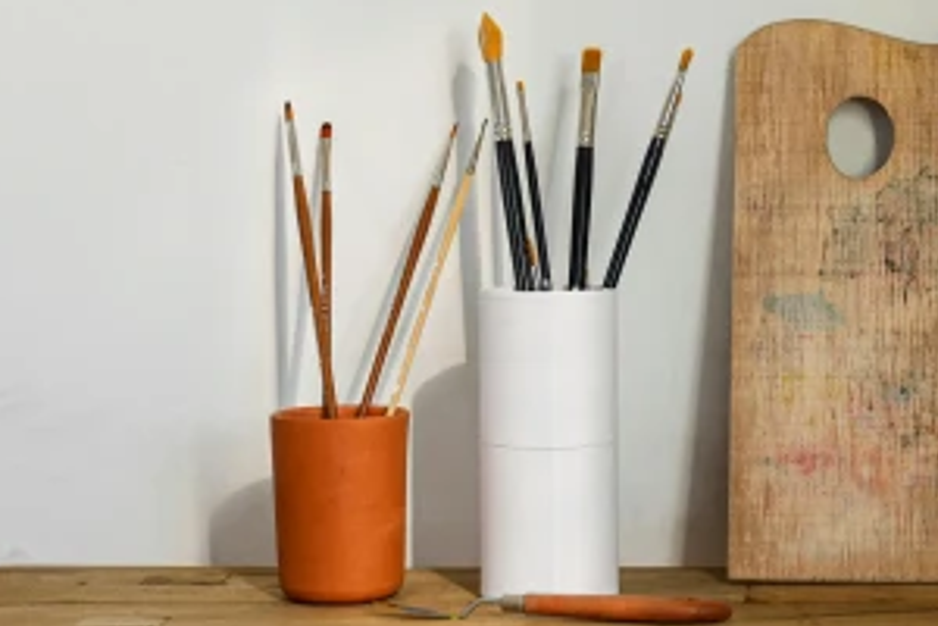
[request] I'd like the real length of the white cylindrical container at (548, 442), please.
[reply] around 0.15 meters
[request] Measure the width of the terracotta cup at (339, 505) from the image.
[reply] around 0.07 meters
[request] From this photo, how wide is the white cylindrical container at (548, 442)?
[reply] around 0.07 meters
[request] what length is the terracotta cup at (339, 505)
[reply] around 0.09 meters
